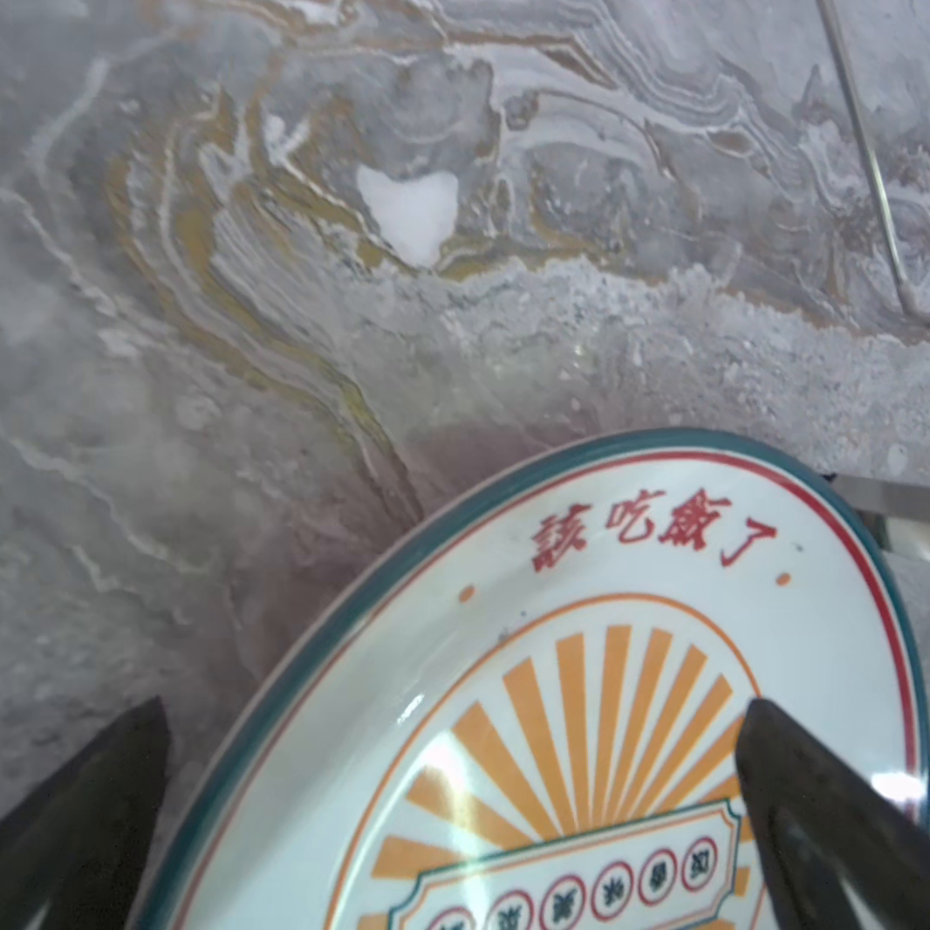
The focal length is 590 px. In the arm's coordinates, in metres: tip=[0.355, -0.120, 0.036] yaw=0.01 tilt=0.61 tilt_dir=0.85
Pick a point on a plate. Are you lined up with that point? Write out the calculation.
Plate: at (473, 769)
Spot straight below the gripper: (409, 689)
Offset right in the image ≈ 0.015 m
Offset up in the image ≈ -0.019 m
Image right, in the arm's axes = (cos(yaw), sin(yaw)) = (cos(0.01), sin(0.01)) = (1.000, 0.010)
Image up, in the arm's axes = (-sin(yaw), cos(yaw)) = (-0.010, 1.000)
Move = offset right × image right + offset up × image up = 0.015 × (1.000, 0.010) + (-0.019) × (-0.010, 1.000) = (0.015, -0.019) m
Target = tip + move = (0.355, -0.120) + (0.015, -0.019) = (0.370, -0.139) m
Distance to move = √(0.015² + (-0.019)²) = 0.024 m
Lined up (within 0.02 m)? 0.024 ≥ 0.02, so no
